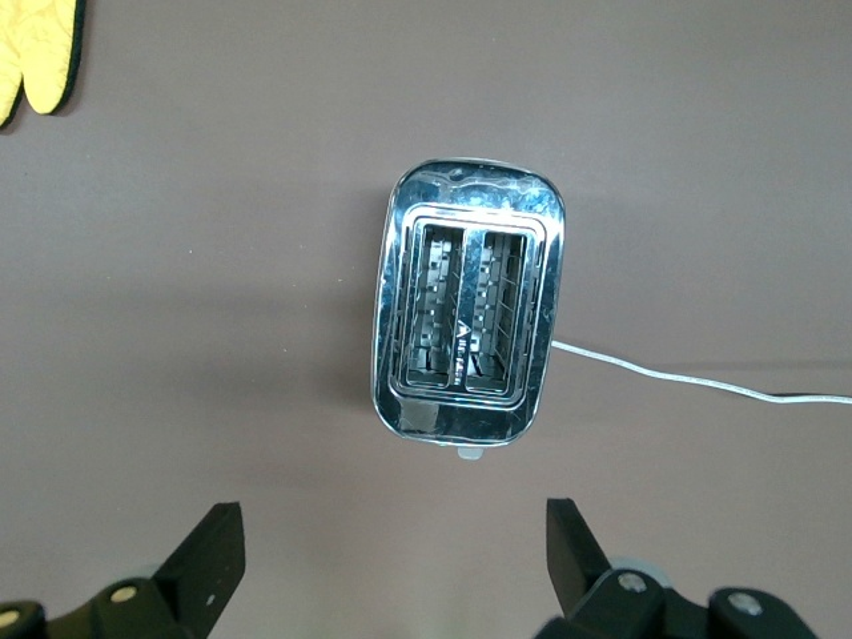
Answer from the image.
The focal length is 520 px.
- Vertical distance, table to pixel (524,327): 173 mm.
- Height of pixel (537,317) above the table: 175 mm.
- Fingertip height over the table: 463 mm.
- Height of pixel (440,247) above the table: 136 mm.
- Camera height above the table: 616 mm.
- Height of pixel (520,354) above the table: 174 mm.
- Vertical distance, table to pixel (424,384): 175 mm.
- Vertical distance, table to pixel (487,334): 123 mm.
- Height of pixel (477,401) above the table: 179 mm.
